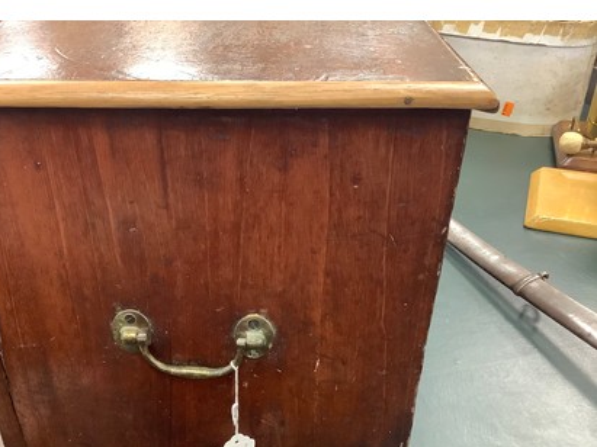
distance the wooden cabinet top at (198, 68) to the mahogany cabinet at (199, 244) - 4 inches
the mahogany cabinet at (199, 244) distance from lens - 25 inches
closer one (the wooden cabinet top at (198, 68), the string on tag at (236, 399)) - The wooden cabinet top
